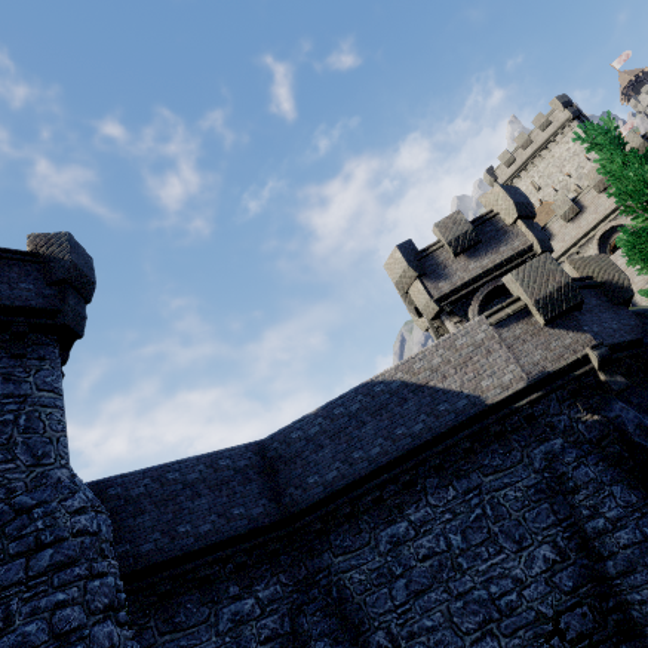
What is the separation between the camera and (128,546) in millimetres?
12931

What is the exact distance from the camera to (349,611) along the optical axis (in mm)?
13577

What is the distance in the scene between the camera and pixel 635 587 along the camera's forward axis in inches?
419

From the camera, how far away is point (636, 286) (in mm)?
28065

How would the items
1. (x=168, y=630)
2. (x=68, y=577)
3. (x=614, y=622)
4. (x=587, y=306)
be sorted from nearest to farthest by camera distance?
1. (x=68, y=577)
2. (x=614, y=622)
3. (x=168, y=630)
4. (x=587, y=306)

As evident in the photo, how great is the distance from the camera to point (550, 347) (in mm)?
13618

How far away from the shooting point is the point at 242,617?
43.4ft

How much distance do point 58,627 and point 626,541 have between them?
1200 cm

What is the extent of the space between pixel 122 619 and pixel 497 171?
54.2m

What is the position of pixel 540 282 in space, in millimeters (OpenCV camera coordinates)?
(6525, -1259, 13758)

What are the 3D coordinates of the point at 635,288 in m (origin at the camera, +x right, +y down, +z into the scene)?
(19.39, -2.23, 28.12)

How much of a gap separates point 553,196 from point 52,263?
48303mm

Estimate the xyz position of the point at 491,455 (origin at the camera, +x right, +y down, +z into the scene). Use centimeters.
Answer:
(487, 377, 1360)

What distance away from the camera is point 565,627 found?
1161cm

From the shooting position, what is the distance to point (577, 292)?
13.4m

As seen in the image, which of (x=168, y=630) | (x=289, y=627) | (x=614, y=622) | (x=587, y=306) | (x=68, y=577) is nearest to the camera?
(x=68, y=577)

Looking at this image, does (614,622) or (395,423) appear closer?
(614,622)

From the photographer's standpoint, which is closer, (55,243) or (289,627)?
(289,627)

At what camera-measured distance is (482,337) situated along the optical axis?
47.3 feet

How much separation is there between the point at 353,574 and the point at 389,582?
1047 millimetres

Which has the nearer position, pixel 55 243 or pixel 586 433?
pixel 586 433

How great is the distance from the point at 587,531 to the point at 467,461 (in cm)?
336

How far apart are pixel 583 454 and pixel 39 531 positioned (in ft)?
42.3
